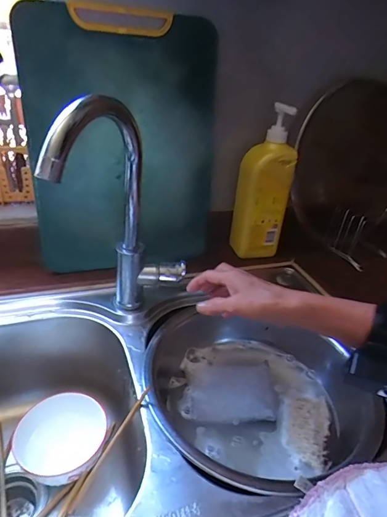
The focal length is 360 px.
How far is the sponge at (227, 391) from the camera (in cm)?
56.3
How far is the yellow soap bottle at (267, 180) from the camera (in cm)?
67.0
